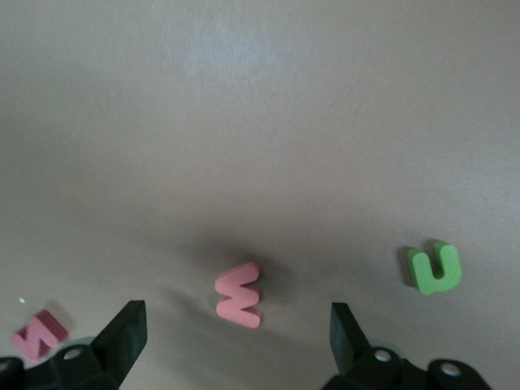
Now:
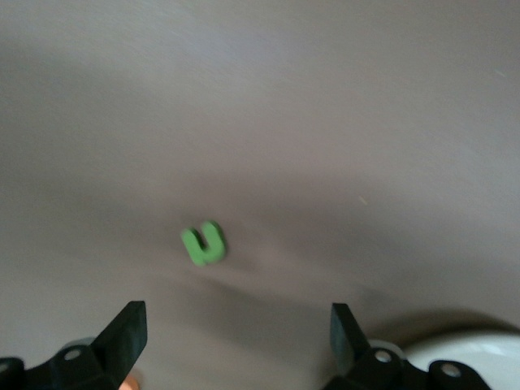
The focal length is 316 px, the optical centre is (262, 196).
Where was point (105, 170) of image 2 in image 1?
[324, 173]
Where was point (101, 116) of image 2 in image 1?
[333, 109]
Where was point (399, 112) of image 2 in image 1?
out of view
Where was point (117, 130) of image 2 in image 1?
[348, 127]
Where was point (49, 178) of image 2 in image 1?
[254, 178]
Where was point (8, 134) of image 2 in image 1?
[215, 122]
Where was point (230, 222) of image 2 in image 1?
[465, 246]
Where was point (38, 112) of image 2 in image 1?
[256, 99]
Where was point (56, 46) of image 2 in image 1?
[294, 25]
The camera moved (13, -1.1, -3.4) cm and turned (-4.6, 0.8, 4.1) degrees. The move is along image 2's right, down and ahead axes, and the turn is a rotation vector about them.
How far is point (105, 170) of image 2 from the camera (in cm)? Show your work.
Same point in image 1: (324, 173)
Lens distortion: small
Without the rotation = (324, 173) rotated by (4.6, -0.8, -4.1) degrees = (317, 143)
Disparity in x = 317 - 105 = 212 px
Pixels from centre = 317 - 262 = 55 px
Depth = (focal length × move right - pixels from centre × move ahead) / disparity = (316 × 13 - 55 × (-3.4)) / 212 = (4108 - (-187)) / 212 = 4295 / 212 = 20.3 cm
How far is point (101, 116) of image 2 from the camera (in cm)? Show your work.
Same point in image 1: (333, 109)
Lens distortion: small
Without the rotation = (333, 109) rotated by (4.6, -0.8, -4.1) degrees = (323, 76)
Disparity in x = 323 - 101 = 222 px
Pixels from centre = 323 - 262 = 61 px
Depth = (focal length × move right - pixels from centre × move ahead) / disparity = (316 × 13 - 61 × (-3.4)) / 222 = (4108 - (-207.4)) / 222 = 4315.4 / 222 = 19.4 cm
